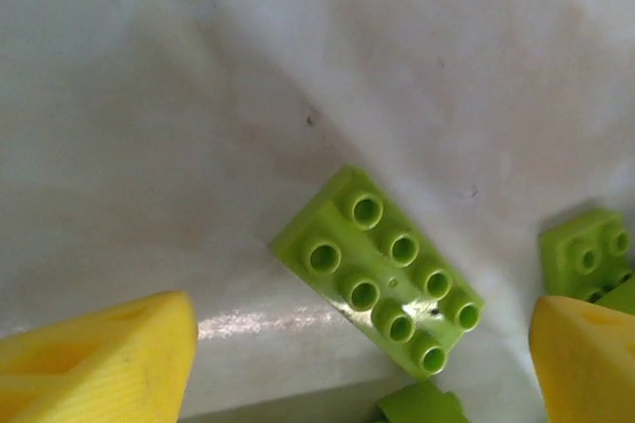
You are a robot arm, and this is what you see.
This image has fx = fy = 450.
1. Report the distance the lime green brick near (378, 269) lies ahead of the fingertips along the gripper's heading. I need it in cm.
around 2.7 cm
